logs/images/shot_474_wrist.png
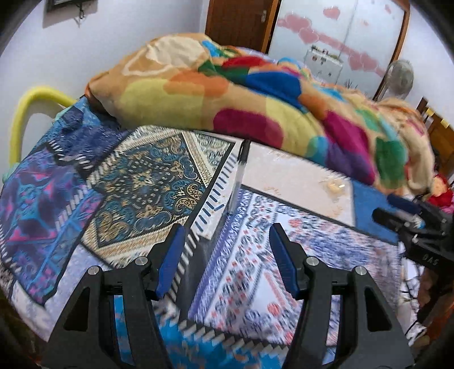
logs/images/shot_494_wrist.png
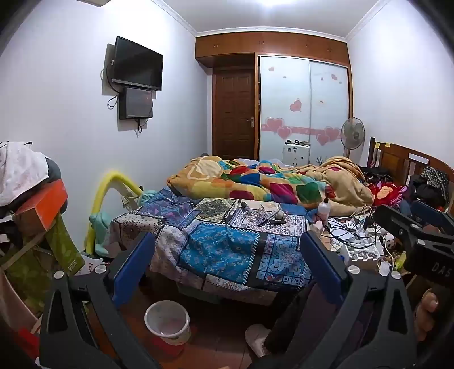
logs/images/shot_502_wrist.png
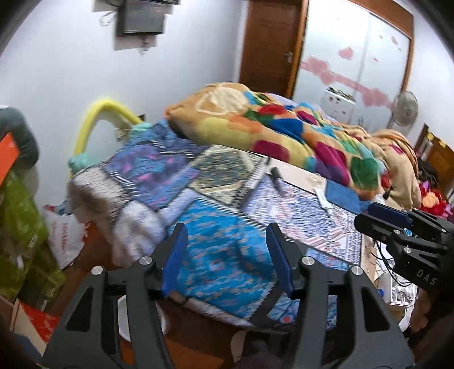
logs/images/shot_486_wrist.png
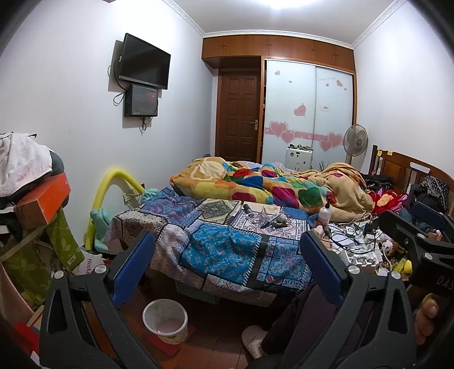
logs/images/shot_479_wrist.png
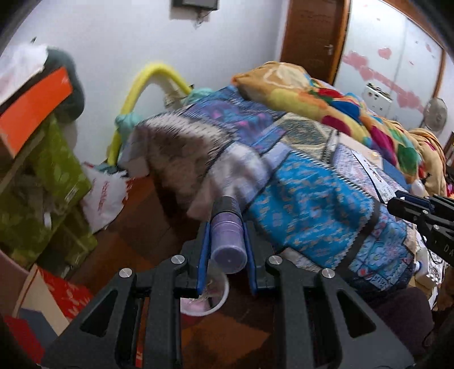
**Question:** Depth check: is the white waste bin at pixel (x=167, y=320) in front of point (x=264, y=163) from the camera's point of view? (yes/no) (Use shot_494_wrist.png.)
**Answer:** Yes.

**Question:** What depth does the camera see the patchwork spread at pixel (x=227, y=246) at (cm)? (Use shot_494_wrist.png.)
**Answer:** 60.8 centimetres.

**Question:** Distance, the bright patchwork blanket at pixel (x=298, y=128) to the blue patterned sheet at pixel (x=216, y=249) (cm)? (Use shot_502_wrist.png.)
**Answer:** 54.8 centimetres.

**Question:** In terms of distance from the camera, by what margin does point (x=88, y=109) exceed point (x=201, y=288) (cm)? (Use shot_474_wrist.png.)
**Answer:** 19.3 centimetres.

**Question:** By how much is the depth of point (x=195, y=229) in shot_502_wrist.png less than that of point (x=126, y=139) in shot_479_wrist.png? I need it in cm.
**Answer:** 43.9 centimetres.

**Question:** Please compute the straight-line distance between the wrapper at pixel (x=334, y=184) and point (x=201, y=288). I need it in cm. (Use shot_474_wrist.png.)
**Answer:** 24.6 centimetres.

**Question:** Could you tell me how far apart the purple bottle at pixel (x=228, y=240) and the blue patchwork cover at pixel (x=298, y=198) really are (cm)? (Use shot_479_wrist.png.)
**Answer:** 27.4 centimetres.

